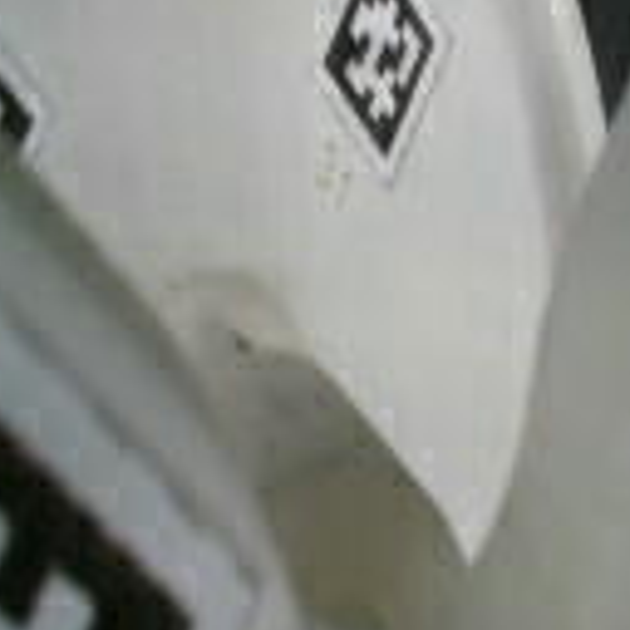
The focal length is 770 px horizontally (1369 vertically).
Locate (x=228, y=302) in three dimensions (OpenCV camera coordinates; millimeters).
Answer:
(-18, -1, 168)

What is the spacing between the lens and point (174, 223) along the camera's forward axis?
172mm

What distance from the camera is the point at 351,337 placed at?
0.605 ft

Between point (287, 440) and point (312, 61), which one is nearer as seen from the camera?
point (287, 440)

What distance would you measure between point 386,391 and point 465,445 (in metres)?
0.02

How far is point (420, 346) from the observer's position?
0.19m

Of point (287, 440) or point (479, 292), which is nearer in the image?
point (287, 440)

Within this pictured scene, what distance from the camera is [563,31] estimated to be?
181mm

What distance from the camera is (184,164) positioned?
0.17 metres

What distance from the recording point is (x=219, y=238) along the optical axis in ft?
0.57

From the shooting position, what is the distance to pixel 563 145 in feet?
0.62

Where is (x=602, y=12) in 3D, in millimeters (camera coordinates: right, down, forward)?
(75, -45, 199)

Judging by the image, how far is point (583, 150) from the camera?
0.610 ft

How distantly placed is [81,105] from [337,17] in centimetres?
5.5

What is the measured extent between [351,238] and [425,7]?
0.04 metres

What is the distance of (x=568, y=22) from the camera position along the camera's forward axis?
7.10 inches

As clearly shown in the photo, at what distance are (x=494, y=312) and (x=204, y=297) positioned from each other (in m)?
0.07

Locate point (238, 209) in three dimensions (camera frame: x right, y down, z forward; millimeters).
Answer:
(-17, -13, 175)

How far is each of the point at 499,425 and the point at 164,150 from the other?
0.09m

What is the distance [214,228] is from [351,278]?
0.03m
